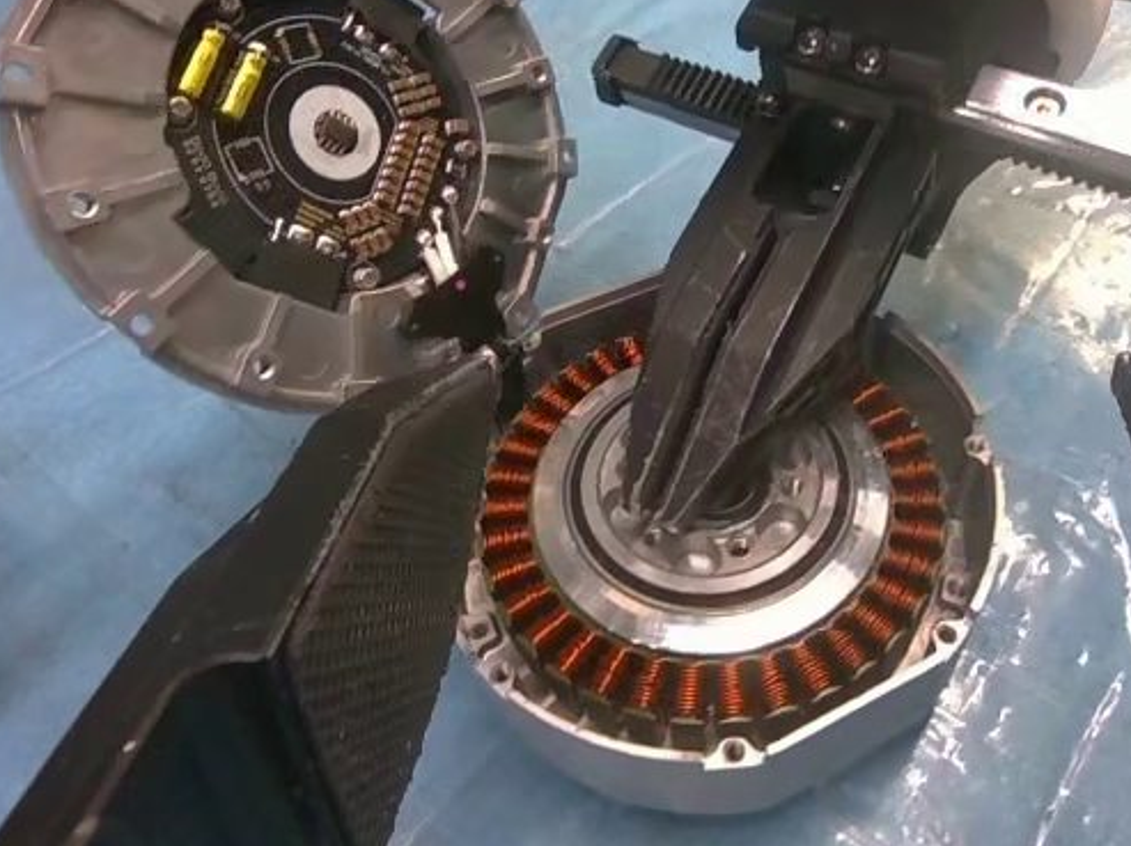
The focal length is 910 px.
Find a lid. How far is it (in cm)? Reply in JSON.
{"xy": [134, 189], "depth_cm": 12.6}
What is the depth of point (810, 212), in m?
0.141
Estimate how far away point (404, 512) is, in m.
0.076
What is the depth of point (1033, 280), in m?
0.224
